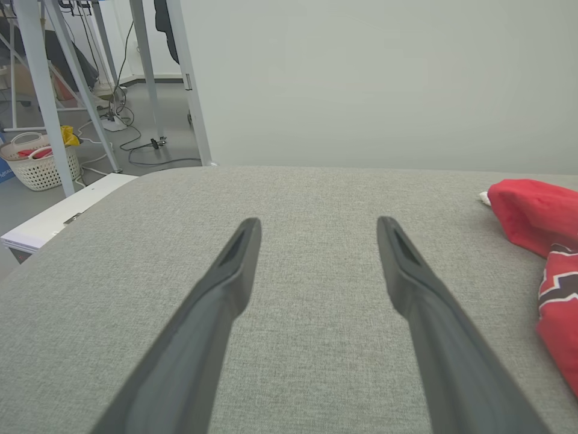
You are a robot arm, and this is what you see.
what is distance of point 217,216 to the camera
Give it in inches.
14 in

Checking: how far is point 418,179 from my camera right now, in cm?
40 cm

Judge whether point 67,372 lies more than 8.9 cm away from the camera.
yes

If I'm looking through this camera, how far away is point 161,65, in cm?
260 cm

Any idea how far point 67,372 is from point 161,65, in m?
2.97 m

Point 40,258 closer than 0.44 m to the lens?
yes

